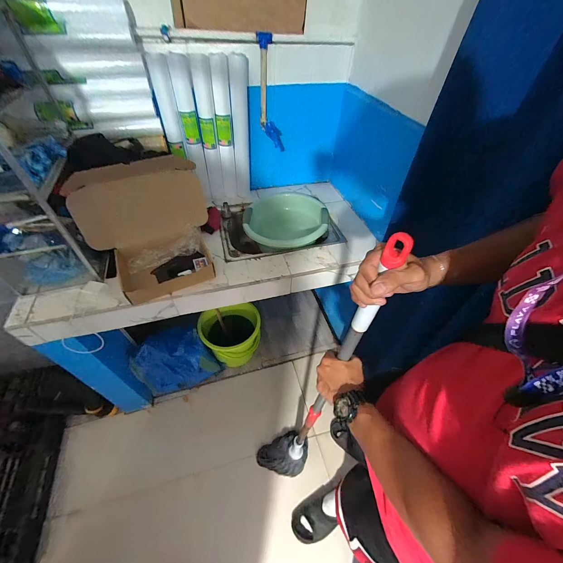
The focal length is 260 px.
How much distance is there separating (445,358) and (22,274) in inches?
43.00

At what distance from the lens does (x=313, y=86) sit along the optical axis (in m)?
1.03

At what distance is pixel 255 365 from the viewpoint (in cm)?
151.9

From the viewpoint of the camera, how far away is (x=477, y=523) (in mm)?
276

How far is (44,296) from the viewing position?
79.4cm

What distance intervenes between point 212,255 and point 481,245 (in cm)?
79.0

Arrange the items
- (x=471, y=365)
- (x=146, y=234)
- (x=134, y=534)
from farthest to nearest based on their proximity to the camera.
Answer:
(x=134, y=534) > (x=146, y=234) > (x=471, y=365)

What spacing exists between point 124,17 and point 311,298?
4.944 feet

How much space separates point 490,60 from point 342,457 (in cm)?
147.0

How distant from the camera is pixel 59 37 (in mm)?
709

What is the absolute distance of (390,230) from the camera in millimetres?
822

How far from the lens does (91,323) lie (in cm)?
79.7

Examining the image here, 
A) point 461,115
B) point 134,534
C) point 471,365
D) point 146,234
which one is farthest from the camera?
point 134,534

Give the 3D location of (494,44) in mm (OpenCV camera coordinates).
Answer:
(410, -456, 499)

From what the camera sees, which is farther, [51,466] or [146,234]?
[51,466]

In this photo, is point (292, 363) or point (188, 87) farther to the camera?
point (292, 363)

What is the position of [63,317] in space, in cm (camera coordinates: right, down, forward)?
(-64.7, 10.5, 76.8)

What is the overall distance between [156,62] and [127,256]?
628 millimetres

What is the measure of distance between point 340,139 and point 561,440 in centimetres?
121.2

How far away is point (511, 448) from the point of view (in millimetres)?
215

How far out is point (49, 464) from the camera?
3.857 feet

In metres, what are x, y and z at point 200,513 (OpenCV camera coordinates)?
(-0.353, 1.008, 1.124)

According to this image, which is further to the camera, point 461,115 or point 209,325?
point 209,325
